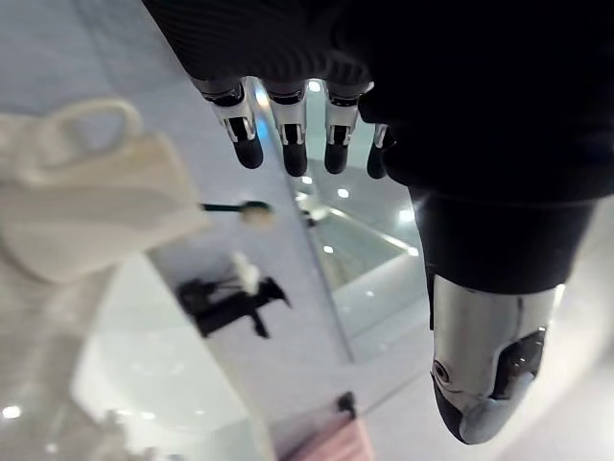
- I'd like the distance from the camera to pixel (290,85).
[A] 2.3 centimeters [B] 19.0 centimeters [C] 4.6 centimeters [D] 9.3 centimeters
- D
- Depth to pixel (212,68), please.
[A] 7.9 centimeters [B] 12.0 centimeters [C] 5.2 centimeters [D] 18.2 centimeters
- A
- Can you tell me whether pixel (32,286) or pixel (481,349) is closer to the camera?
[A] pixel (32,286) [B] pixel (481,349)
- B
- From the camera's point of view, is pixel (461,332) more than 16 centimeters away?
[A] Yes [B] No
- B
